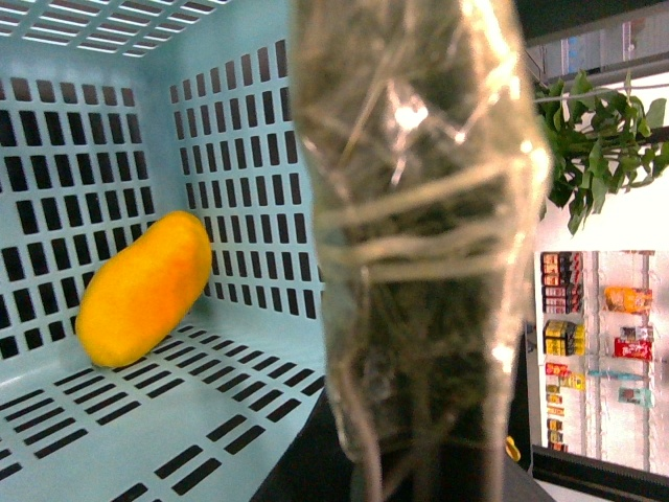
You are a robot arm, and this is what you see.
width of the mango: 6.6 centimetres.
length (the mango): 10.9 centimetres.
